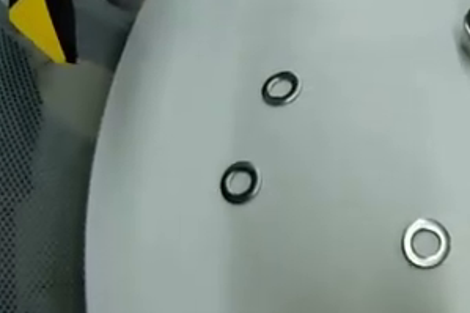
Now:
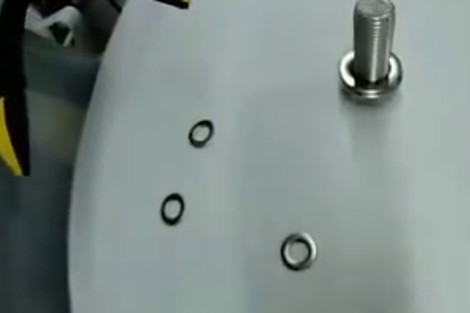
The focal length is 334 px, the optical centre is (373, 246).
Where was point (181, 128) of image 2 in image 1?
[253, 80]
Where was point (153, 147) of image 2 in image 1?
[210, 103]
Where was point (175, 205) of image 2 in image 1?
[242, 177]
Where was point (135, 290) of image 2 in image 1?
[180, 288]
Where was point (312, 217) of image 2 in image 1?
[437, 199]
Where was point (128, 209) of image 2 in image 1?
[172, 181]
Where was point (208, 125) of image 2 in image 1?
[289, 78]
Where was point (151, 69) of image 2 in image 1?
[206, 19]
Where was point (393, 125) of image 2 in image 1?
out of view
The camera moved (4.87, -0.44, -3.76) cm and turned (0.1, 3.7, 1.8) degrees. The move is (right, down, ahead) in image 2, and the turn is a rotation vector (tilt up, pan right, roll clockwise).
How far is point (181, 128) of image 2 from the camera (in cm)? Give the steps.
Match in image 1: (253, 80)
Lens distortion: too large to triangulate
Depth by eye ≈ 17.7 cm
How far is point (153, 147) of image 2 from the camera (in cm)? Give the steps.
Match in image 1: (210, 103)
Lens distortion: too large to triangulate
Depth by eye ≈ 17.5 cm
